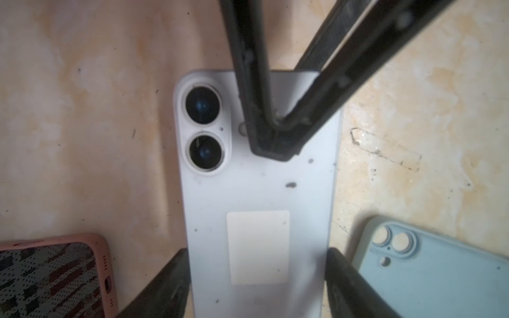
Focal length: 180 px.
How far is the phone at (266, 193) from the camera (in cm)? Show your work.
Physical size ~ 6.8 cm
Edges: (182, 194), (333, 193)
Size in pixels = sqrt((333 - 182)**2 + (194 - 193)**2) = 151 px
Depth = focal length * physical size / size in pixels = 180 * 6.8 / 151 = 8.1 cm
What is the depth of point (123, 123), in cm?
13.2
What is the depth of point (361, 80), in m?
0.046
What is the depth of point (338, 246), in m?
0.138
